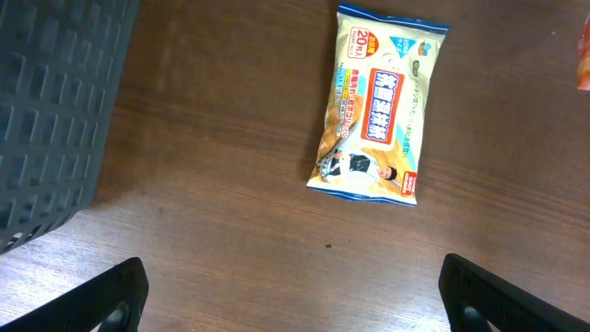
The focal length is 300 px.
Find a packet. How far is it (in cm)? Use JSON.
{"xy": [388, 45], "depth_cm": 35.1}
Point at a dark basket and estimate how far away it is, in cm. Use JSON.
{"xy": [64, 36], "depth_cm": 24.5}
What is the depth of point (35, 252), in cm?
37.1
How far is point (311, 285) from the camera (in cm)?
38.3
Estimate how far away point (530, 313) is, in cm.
6.1
